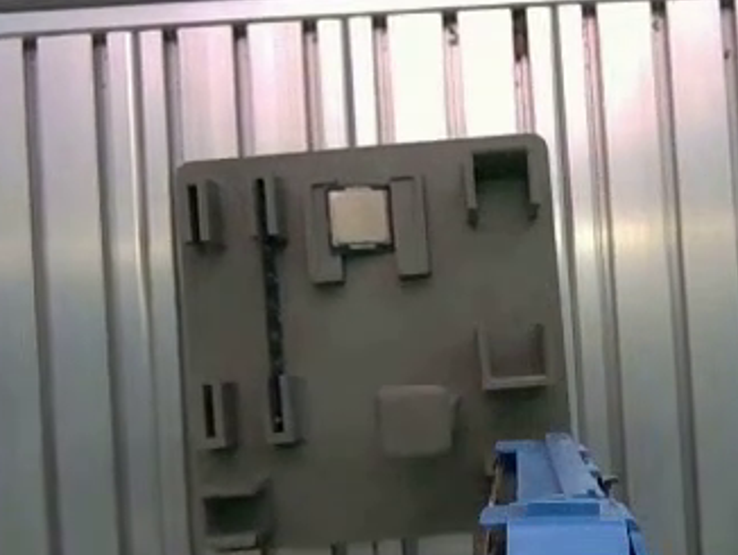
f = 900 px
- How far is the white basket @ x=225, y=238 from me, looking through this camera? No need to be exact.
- This photo doesn't show any white basket.
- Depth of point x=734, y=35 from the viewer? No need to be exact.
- In this image, the depth of point x=734, y=35 is roughly 51 cm.
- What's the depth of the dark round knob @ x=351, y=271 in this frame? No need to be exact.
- I'd need a view that shows the dark round knob, and this one doesn't.
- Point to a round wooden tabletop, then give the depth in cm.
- I can't see the round wooden tabletop here.
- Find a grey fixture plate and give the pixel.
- x=374, y=349
